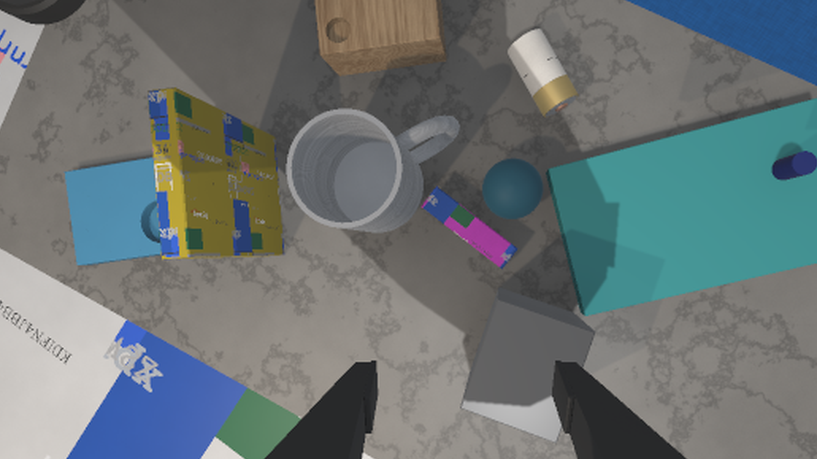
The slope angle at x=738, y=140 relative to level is 0°.
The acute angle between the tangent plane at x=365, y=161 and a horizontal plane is 0°.
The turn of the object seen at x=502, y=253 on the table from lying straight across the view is 38°.
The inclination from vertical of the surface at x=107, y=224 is 90°.
